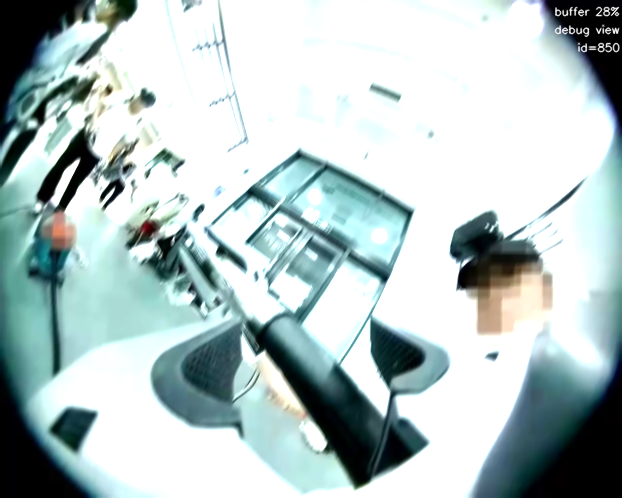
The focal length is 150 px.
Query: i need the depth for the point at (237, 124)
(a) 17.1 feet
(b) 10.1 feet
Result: (b)
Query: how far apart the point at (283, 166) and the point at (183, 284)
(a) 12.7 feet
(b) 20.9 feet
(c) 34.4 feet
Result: (a)
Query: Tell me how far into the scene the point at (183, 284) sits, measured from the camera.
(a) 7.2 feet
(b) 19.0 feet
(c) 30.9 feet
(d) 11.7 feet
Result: (a)
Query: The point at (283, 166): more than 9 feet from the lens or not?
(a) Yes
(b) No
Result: (a)
